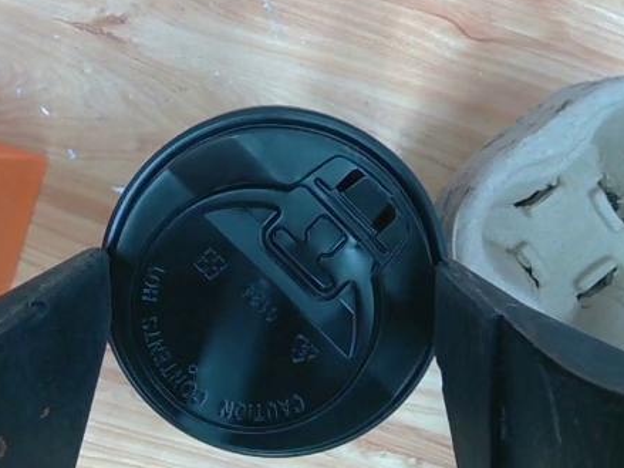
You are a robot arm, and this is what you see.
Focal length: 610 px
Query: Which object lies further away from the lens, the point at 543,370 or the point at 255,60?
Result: point at 255,60
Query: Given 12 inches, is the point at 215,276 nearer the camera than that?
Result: yes
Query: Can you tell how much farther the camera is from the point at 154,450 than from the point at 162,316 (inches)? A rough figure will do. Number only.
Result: 5
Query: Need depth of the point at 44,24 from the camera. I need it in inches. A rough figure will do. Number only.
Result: 10
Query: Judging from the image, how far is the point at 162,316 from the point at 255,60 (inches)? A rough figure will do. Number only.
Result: 6
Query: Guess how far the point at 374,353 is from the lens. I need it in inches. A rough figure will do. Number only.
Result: 6
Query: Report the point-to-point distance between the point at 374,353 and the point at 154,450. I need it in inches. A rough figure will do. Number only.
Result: 7
